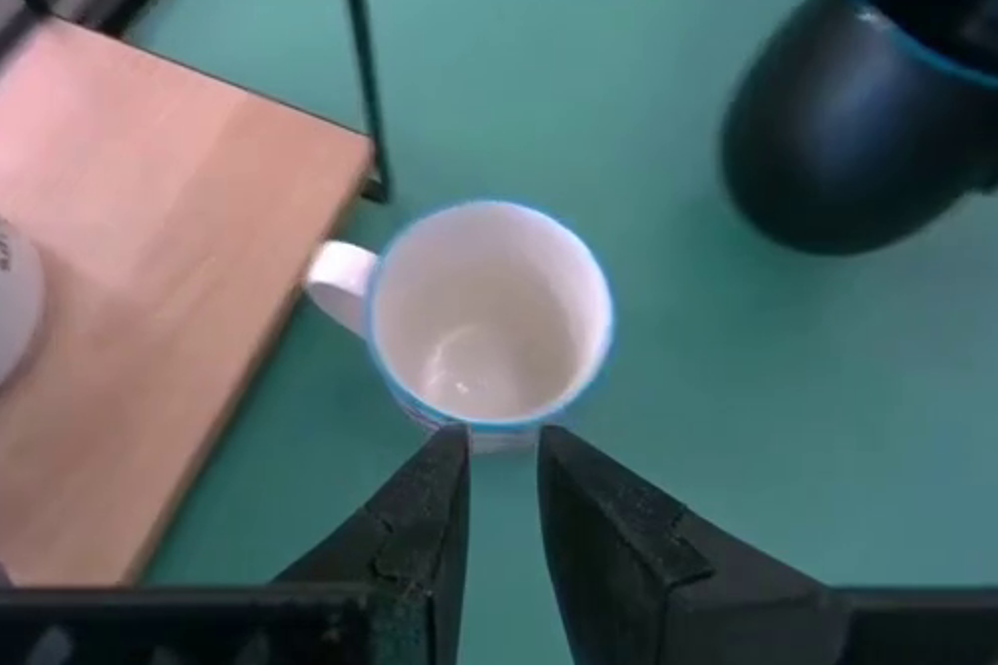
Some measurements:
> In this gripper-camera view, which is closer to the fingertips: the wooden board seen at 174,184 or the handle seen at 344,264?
The handle
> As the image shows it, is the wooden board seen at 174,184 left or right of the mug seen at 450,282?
Left
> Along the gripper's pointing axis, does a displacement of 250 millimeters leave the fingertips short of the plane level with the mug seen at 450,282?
No
